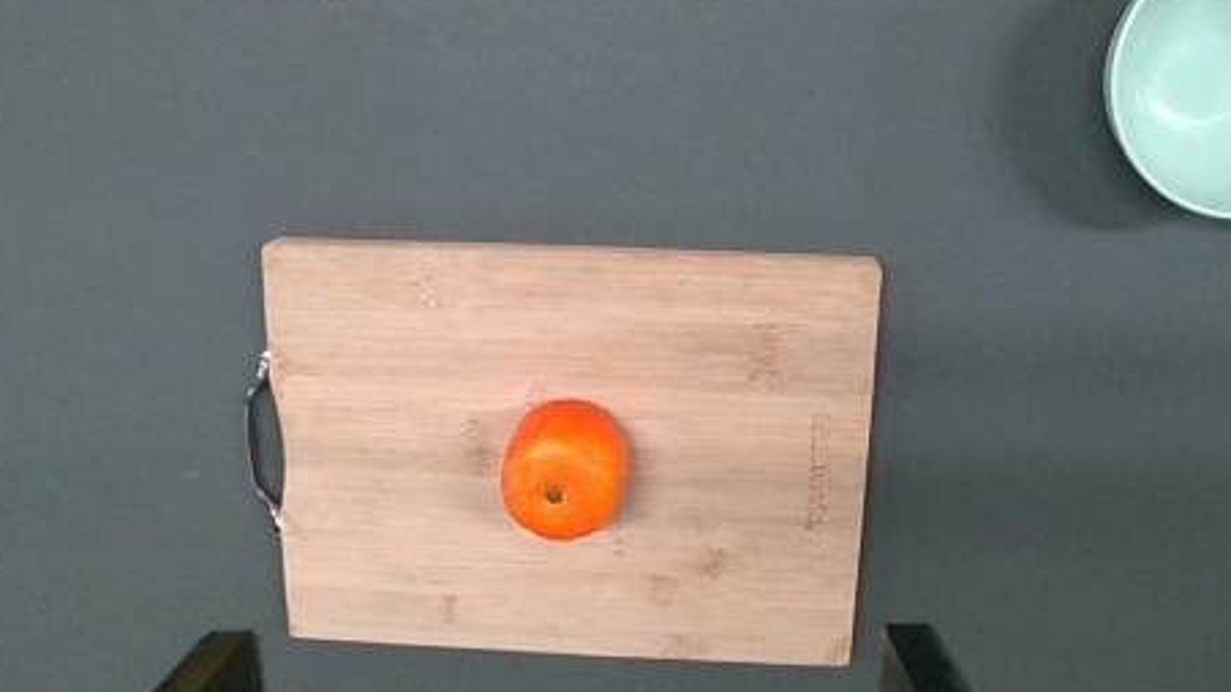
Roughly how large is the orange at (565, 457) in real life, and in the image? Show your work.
Physical size ≈ 7.1 cm
Opposite edges: (565, 399), (565, 538)
Size in the image = 538 - 399 = 139 px
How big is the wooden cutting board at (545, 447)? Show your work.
Physical size ≈ 32.2 cm
Opposite edges: (284, 435), (863, 462)
Size in the image = sqrt((863 - 284)^2 + (462 - 435)^2) = 580 px
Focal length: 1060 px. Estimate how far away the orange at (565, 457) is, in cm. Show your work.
Depth = focal length * physical size / size in the image = 1060 * 7.1 / 139 = 54.1 cm
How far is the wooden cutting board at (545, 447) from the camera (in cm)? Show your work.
Depth = focal length * physical size / size in the image = 1060 * 32.2 / 580 = 58.8 cm
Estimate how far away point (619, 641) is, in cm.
60.9
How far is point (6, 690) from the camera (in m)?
0.648
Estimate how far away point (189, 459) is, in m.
0.606
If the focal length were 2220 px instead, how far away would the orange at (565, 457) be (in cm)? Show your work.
Depth = focal length * physical size / size in the image = 2220 * 7.1 / 139 = 113.4 cm
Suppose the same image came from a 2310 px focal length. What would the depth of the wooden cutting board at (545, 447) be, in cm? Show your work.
Depth = focal length * physical size / size in the image = 2310 * 32.2 / 580 = 128.2 cm
